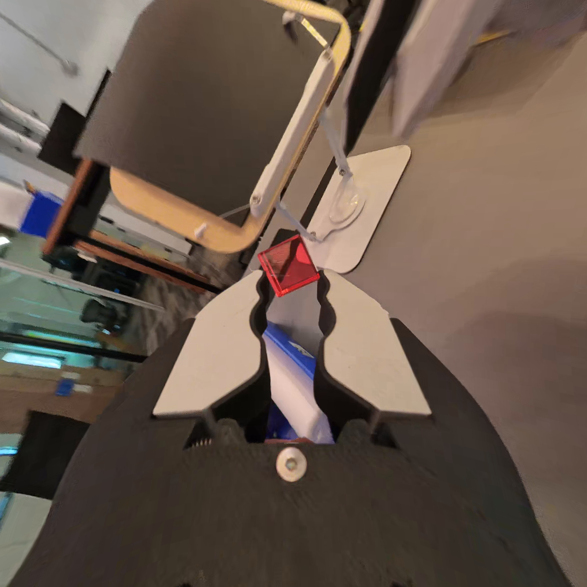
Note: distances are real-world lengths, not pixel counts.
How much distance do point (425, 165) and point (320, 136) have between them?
0.361 m

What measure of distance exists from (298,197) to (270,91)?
0.283m

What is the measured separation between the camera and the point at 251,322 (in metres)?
0.091

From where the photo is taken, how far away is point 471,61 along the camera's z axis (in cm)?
35.6

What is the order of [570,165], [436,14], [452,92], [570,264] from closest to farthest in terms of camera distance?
[436,14] → [570,264] → [570,165] → [452,92]

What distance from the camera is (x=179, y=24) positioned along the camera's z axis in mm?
352

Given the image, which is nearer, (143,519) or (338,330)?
(143,519)

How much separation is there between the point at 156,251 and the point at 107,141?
413.8cm

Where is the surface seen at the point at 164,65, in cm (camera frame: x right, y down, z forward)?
(-18.4, -32.6, 35.2)

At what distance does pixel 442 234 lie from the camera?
299mm

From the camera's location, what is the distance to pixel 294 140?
300 mm

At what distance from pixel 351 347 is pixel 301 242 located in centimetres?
6.6

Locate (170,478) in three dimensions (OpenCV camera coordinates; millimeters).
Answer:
(-23, 35, 47)

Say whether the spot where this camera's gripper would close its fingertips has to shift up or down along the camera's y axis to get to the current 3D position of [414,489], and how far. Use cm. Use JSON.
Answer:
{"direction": "down", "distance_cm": 4.7}

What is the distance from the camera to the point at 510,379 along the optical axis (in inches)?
8.30

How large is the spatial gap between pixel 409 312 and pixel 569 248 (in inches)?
5.62

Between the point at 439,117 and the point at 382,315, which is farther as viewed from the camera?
the point at 439,117

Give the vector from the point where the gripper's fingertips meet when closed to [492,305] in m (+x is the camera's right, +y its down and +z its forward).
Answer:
(0.192, 0.022, 0.095)

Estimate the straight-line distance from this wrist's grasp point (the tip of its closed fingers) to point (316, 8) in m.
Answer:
0.399

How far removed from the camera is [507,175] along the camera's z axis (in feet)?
0.879

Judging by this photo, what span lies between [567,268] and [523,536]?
261 millimetres

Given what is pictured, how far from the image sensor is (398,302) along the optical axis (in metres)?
0.310

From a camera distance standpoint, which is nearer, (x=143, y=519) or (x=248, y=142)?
(x=143, y=519)

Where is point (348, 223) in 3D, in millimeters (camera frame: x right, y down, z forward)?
(93, -118, 416)

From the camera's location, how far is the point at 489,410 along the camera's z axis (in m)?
0.214

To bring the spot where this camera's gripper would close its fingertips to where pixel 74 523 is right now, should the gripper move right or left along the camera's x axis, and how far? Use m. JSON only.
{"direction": "left", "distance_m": 0.040}

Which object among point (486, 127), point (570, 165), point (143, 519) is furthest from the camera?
point (486, 127)
